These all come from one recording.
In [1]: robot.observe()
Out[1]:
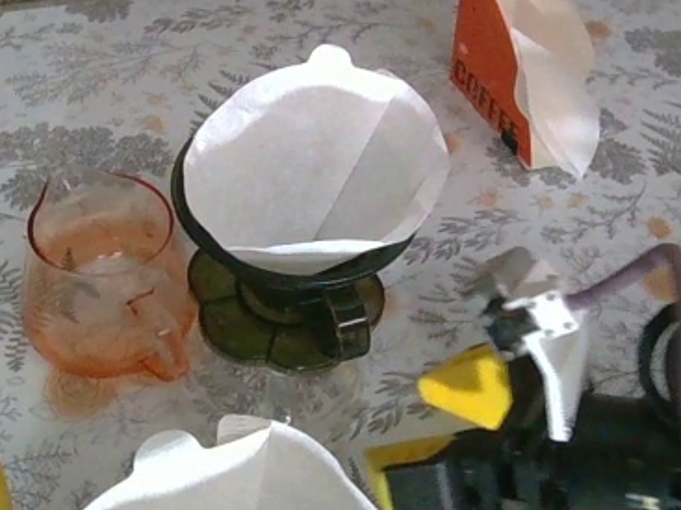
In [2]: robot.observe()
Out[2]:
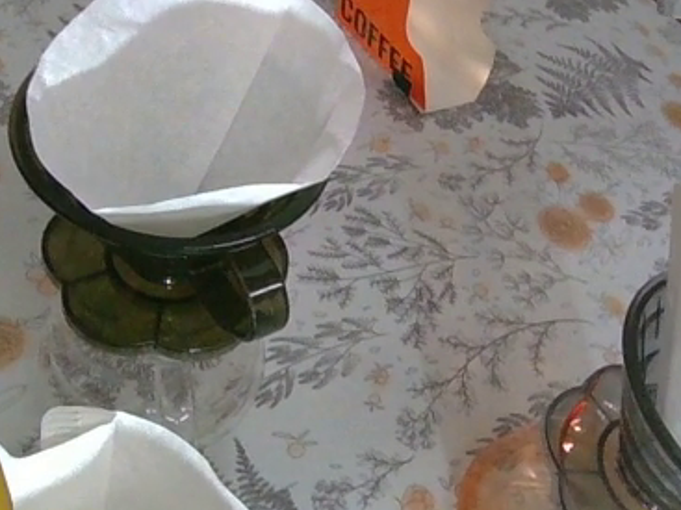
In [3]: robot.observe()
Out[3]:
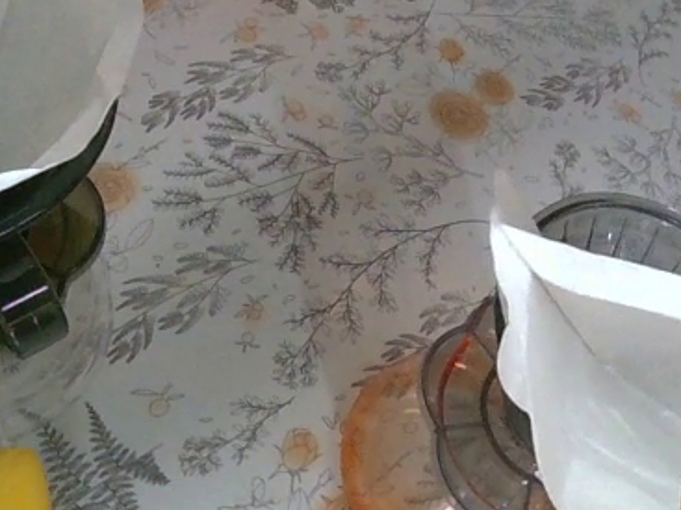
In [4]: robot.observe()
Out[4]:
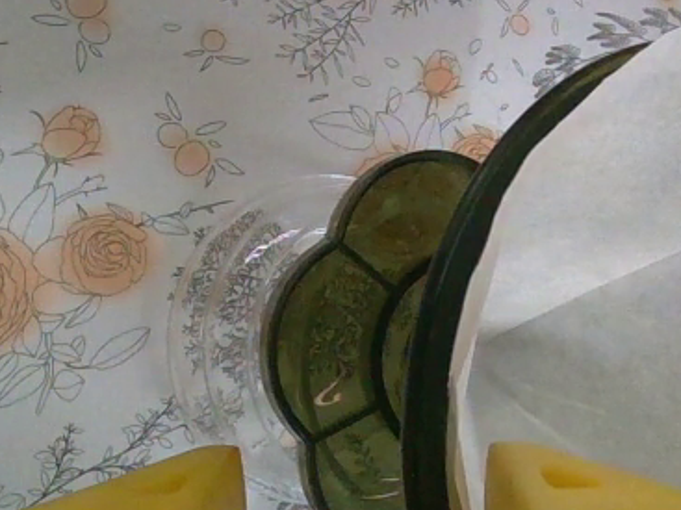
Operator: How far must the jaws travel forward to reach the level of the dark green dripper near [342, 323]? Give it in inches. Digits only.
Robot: 2.3
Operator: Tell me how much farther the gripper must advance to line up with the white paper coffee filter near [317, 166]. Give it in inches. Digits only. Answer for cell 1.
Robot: 9.0
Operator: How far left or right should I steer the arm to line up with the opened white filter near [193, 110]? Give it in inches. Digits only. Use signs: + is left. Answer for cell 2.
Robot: +2.4
